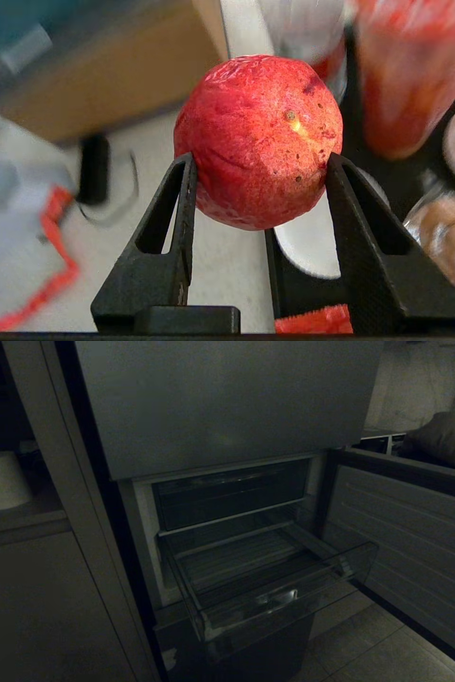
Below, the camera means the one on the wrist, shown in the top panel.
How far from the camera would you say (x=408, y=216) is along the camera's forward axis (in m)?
0.250

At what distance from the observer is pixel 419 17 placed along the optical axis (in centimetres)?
14.2

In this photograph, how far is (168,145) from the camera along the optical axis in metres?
0.388

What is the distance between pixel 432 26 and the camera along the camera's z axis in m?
0.139
